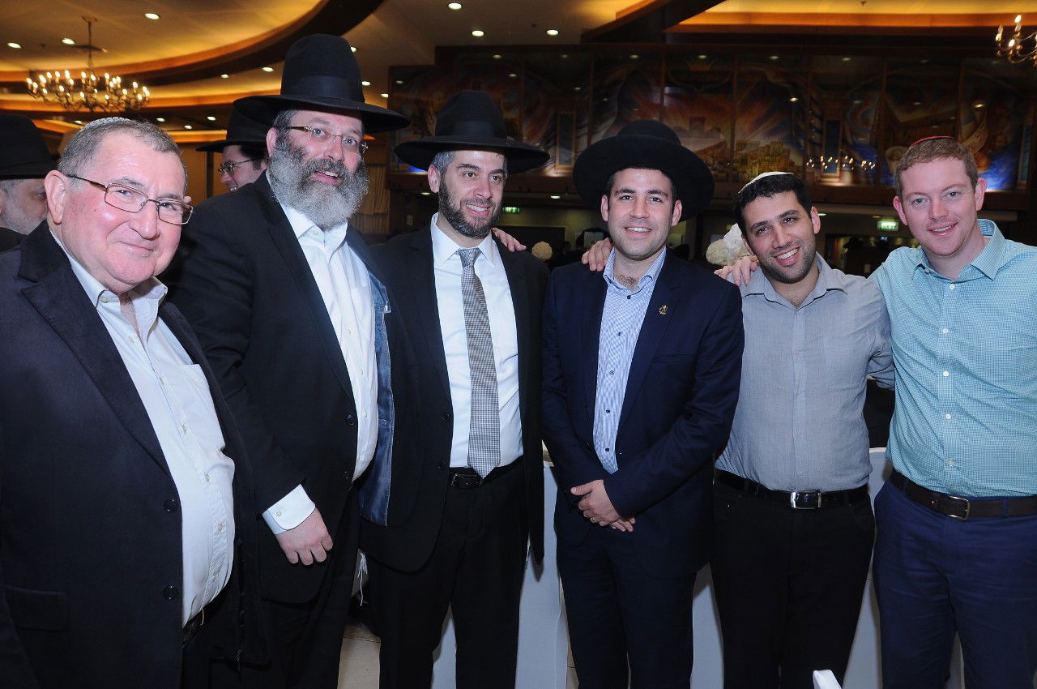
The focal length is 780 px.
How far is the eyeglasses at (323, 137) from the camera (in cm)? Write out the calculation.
Endpoints: (288, 127), (367, 149)
Real span ≈ 16.5 cm
Span in the image = √((367 - 288)² + (149 - 127)²) = 82 px
Depth = focal length × real span / span in the image = 780 × 16.5 / 82 = 157.0 cm
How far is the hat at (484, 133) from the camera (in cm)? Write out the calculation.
Endpoints: (395, 151), (549, 155)
Real span ≈ 34.6 cm
Span in the image = √((549 - 395)² + (155 - 151)²) = 154 px
Depth = focal length × real span / span in the image = 780 × 34.6 / 154 = 175.2 cm
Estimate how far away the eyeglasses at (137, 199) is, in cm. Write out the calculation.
Endpoints: (65, 175), (192, 209)
Real span ≈ 19.6 cm
Span in the image = √((192 - 65)² + (209 - 175)²) = 131 px
Depth = focal length × real span / span in the image = 780 × 19.6 / 131 = 116.7 cm
